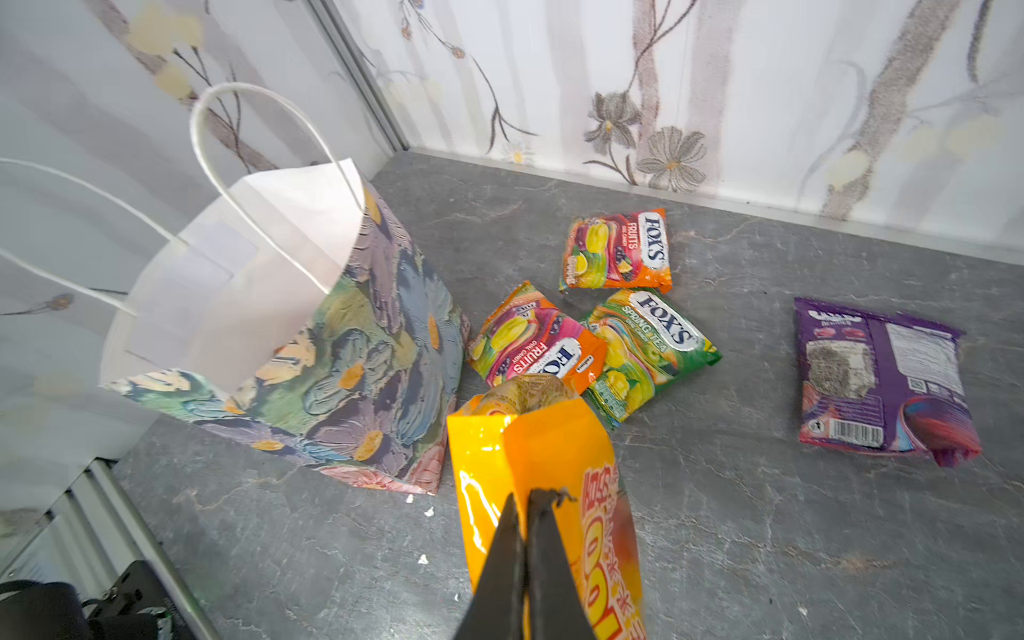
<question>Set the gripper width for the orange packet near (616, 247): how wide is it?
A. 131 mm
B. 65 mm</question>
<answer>A</answer>
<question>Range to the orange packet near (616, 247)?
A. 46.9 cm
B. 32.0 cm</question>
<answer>A</answer>
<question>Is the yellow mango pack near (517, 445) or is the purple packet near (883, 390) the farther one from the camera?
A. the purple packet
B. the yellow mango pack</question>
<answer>A</answer>
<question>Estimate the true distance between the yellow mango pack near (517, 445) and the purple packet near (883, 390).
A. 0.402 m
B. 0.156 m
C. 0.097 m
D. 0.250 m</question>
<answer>A</answer>
